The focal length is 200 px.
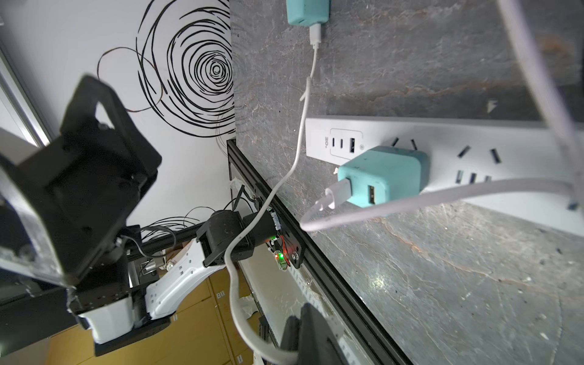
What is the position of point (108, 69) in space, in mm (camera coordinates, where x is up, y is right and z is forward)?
(253, -449, 499)

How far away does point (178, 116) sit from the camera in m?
0.610

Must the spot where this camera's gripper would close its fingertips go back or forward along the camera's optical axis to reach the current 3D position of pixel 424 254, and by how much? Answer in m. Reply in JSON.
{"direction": "forward", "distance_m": 0.094}

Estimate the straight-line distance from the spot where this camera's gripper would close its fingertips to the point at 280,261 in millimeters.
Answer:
396

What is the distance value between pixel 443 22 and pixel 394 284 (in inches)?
9.05

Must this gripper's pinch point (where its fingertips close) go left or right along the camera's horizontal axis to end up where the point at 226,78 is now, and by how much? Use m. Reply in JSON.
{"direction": "left", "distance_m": 0.199}

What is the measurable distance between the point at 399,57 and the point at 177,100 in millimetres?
603

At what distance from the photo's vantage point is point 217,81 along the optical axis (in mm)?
617

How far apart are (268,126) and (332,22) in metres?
0.220

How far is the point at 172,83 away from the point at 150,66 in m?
0.058

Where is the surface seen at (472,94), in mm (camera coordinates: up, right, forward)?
(55, 125, 140)

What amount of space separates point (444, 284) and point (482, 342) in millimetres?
42

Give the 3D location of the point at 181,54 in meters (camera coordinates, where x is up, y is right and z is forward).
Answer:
(0.319, -0.298, 0.552)

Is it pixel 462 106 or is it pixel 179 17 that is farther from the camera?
pixel 179 17

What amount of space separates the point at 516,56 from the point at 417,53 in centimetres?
6.2

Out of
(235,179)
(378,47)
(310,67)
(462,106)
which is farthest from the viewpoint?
(235,179)

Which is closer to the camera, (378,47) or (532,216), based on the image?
(532,216)

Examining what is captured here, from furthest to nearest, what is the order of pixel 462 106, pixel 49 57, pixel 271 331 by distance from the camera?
pixel 49 57
pixel 462 106
pixel 271 331

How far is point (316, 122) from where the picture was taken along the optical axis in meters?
0.254

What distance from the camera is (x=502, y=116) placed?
13.1 centimetres

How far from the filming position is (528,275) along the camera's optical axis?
0.445ft

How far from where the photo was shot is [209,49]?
577mm

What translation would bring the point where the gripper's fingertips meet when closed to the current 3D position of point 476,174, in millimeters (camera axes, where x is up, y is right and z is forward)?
(55, 123, 41)

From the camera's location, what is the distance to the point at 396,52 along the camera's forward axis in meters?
0.182

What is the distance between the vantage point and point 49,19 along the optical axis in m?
0.426

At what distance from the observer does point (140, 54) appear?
20.20 inches
